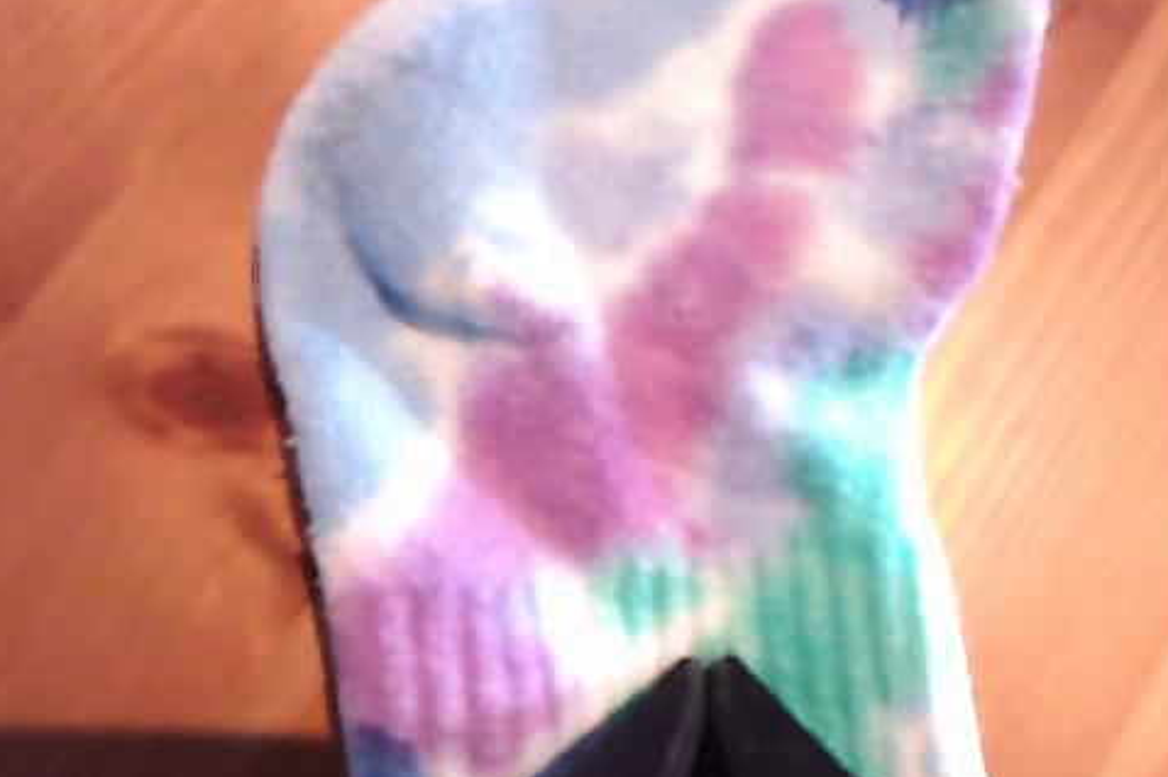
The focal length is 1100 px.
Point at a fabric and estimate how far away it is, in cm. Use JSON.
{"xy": [634, 206], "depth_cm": 13.0}
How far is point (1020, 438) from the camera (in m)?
0.137
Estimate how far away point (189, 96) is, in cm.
12.7
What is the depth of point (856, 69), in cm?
13.2
